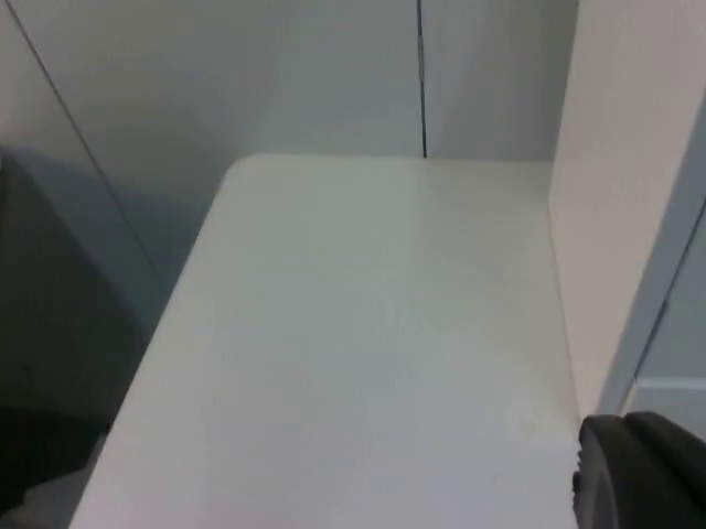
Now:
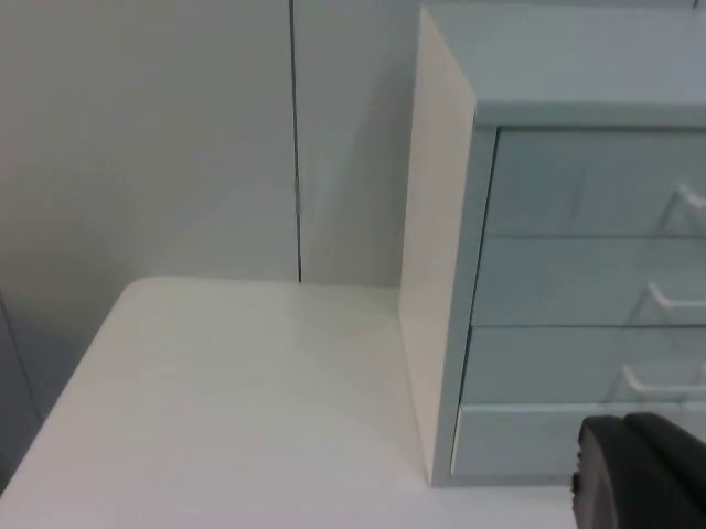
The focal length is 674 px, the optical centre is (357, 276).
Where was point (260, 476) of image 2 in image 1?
[383, 427]
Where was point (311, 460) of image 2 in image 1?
[441, 407]
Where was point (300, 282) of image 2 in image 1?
[426, 158]
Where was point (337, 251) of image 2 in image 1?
[470, 121]
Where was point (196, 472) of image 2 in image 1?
[313, 417]
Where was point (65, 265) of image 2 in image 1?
[161, 143]
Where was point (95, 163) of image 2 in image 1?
[174, 28]
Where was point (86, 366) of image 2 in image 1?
[192, 275]
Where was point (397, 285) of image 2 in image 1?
[550, 160]
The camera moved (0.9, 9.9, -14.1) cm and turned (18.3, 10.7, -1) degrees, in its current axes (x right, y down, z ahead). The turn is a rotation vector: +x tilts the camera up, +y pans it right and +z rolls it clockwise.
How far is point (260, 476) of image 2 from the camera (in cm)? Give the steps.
In image 1: (383, 427)
Lens distortion: small
Corrected for the turn = (383, 427) rotated by (-18.3, -10.7, 1) degrees = (245, 683)
Shift in y = 683 - 476 = 207 px
Pixels from centre = 683 - 276 = 407 px
Depth = (focal length * move down - pixels from centre * move ahead) / shift = (674 * 9.9 - 407 * (-14.1)) / 207 = (6672.6 - (-5738.7)) / 207 = 12411.3 / 207 = 60.0 cm
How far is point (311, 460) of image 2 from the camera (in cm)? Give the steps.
In image 1: (441, 407)
Lens distortion: small
Corrected for the turn = (441, 407) rotated by (-18.3, -10.7, 1) degrees = (311, 654)
Shift in y = 654 - 460 = 194 px
Pixels from centre = 654 - 276 = 378 px
Depth = (focal length * move down - pixels from centre * move ahead) / shift = (674 * 9.9 - 378 * (-14.1)) / 194 = (6672.6 - (-5329.8)) / 194 = 12002.4 / 194 = 61.9 cm
